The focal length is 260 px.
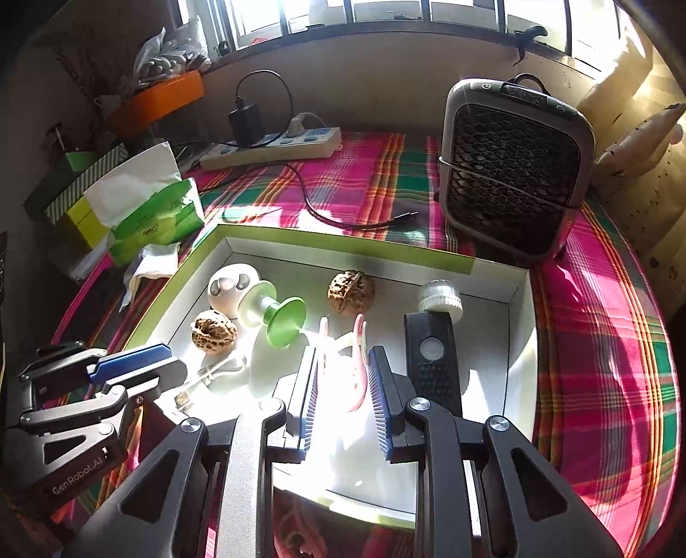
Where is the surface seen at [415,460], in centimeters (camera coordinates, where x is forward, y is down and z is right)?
(6.5, 5.2, 2.2)

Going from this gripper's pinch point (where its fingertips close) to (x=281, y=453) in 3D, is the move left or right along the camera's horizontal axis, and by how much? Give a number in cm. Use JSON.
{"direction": "left", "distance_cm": 1.8}

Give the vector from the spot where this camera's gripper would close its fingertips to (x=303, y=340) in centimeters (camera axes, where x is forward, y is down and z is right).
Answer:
(3.5, -0.4, -2.5)

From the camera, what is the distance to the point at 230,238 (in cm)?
21.2

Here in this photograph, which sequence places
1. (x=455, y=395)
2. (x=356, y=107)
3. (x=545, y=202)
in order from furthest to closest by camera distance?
(x=356, y=107), (x=545, y=202), (x=455, y=395)

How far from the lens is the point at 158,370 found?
113 millimetres

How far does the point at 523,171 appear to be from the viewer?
13.1 centimetres

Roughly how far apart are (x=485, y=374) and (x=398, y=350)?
5.6 cm

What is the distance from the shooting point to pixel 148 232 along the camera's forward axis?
0.236 meters

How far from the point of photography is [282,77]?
0.396 meters

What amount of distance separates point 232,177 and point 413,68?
362 mm

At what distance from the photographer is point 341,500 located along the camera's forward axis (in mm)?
97

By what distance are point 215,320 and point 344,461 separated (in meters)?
0.112

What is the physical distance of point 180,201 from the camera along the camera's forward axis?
0.811ft

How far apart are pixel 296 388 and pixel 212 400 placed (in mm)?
94

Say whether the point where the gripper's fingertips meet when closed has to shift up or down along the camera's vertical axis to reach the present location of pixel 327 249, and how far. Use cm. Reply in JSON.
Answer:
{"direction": "up", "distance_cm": 6.3}

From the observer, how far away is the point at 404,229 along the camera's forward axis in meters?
0.219

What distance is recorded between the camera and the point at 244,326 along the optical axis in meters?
0.175

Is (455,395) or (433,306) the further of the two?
(433,306)

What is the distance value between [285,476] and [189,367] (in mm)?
101

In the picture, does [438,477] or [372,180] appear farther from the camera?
[372,180]

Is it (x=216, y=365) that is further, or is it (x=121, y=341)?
(x=121, y=341)

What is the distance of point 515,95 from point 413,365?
17.7 centimetres

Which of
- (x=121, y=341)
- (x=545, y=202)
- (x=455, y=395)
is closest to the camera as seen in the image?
(x=455, y=395)

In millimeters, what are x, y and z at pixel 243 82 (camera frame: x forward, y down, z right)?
(413, -444, -210)

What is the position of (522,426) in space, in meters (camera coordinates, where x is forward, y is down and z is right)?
(0.087, 0.064, 0.084)

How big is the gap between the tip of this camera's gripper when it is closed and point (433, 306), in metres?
0.057
